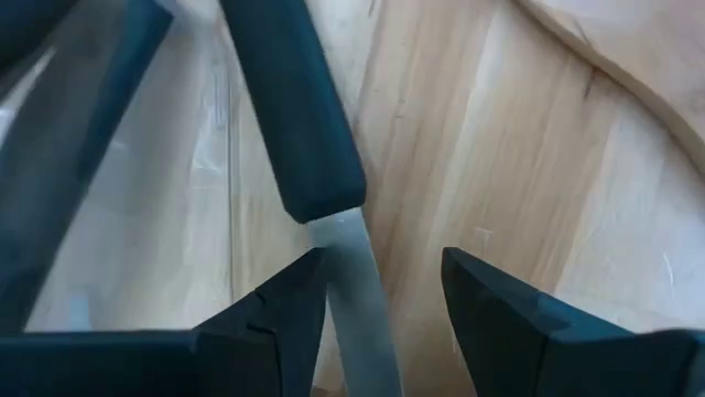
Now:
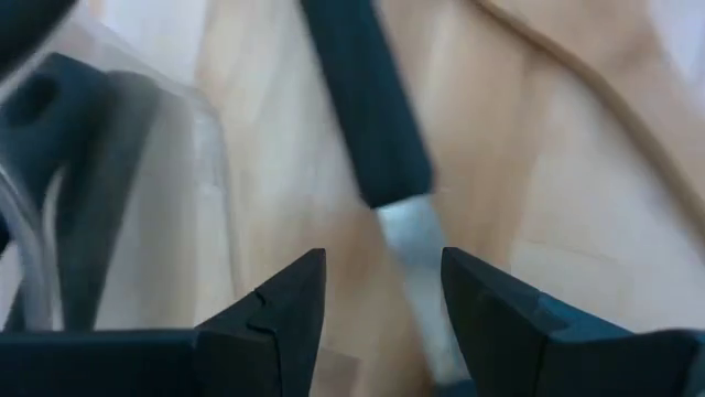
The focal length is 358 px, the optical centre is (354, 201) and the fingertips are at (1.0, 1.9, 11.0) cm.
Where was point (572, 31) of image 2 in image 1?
[648, 60]
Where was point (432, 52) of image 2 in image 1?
[475, 72]
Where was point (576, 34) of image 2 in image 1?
[652, 65]
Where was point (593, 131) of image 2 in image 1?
[657, 170]
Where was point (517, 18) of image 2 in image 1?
[579, 39]
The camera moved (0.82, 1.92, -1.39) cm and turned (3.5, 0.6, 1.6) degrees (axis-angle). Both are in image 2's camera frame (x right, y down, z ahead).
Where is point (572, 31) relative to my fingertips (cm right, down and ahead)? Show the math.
In image 1: (648, 60)
Lens distortion: small
Corrected for the turn = (648, 60) rotated by (-3.5, -0.6, -1.6) degrees = (632, 78)
Shift in x = 632 - 572 = 60 px
Pixels from centre = 632 - 354 = 278 px
Depth = (focal length * move right - pixels from centre * move ahead) / shift = (358 * 0.82 - 278 * (-1.39)) / 60 = (293.56 - (-386.42)) / 60 = 679.98 / 60 = 11.3 cm
Right of the camera ≈ 7.0 cm
Down from the camera ≈ -5.5 cm
From the fingertips = (right, down, depth) - fingertips = (7.0, -5.5, 11.3) - (1.0, 1.9, 11.0) = (6.0, -7.4, 0.3) cm
Between the fingers? no
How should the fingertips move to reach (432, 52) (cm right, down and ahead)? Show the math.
In image 1: (475, 72)
Lens distortion: small
Corrected for the turn = (475, 72) rotated by (-3.5, -0.6, -1.6) degrees = (465, 93)
Shift in y = 93 - 52 = 41 px
Pixels from centre = 93 - 201 = -108 px
Depth = (focal length * move down - pixels from centre * move ahead) / shift = (358 * 1.92 - (-108) * (-1.39)) / 41 = (687.36 - 150.12) / 41 = 537.24 / 41 = 13.1 cm
Right of the camera = (x - centre x) * depth / focal length = (432 - 354) * 13.1 / 358 = 2.9 cm
Down from the camera = (y - centre y) * depth / focal length = (52 - 201) * 13.1 / 358 = -5.5 cm
From the fingertips = (right, down, depth) - fingertips = (2.9, -5.5, 13.1) - (1.0, 1.9, 11.0) = (1.9, -7.4, 2.1) cm
Between the fingers? no
